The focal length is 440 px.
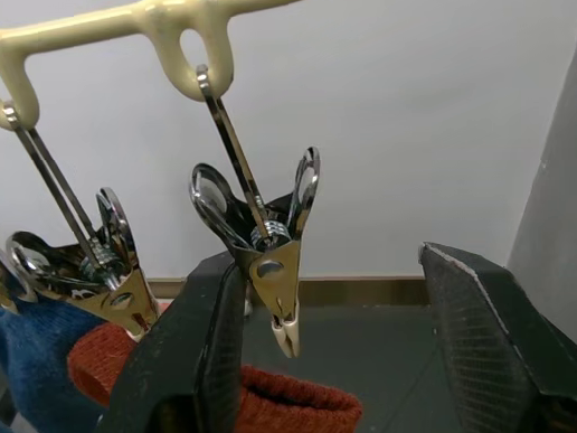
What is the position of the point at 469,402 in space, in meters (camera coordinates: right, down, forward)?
(0.033, 0.034, 0.079)

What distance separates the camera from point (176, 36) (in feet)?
0.324

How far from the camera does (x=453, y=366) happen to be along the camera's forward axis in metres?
0.089

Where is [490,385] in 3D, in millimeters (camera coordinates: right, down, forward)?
(33, 28, 71)

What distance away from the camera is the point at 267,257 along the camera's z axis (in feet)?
0.352

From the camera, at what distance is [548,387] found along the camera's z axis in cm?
6.0

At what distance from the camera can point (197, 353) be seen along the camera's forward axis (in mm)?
67

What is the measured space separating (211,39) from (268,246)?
0.166ft

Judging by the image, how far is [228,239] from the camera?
104mm

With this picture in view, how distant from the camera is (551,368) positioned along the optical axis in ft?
0.206

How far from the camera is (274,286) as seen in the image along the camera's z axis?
11.5cm

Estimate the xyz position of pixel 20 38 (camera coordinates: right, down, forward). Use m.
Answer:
(-0.063, -0.042, 0.100)

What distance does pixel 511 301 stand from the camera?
73mm
